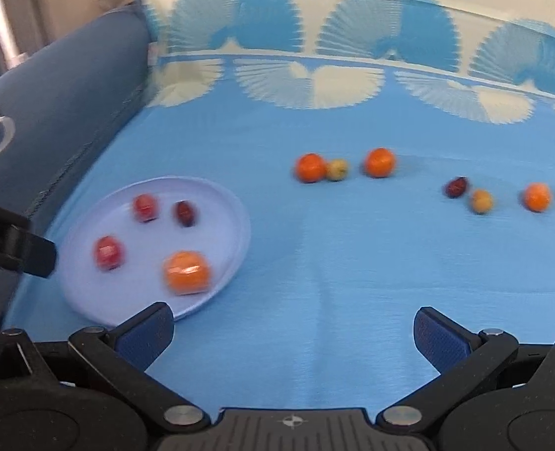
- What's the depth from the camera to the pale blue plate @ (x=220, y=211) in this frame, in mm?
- 400 mm
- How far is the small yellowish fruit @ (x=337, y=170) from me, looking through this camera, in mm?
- 446 mm
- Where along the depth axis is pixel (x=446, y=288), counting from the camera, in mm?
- 325 mm
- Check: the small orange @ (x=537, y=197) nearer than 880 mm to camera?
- yep
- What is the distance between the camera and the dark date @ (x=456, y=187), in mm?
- 407 mm
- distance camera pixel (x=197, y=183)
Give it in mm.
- 422 mm
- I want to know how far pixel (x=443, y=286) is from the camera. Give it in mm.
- 328 mm
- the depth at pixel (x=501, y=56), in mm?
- 586 mm
